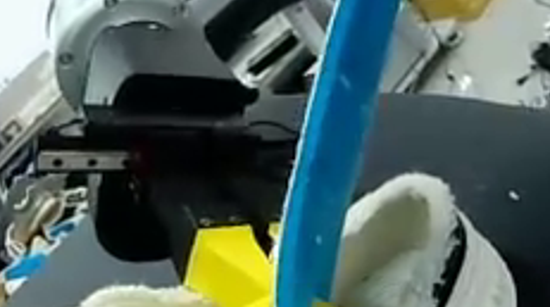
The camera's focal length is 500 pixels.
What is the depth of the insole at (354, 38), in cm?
8.6
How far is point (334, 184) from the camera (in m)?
0.09
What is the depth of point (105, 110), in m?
0.21
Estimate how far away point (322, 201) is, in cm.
9.1
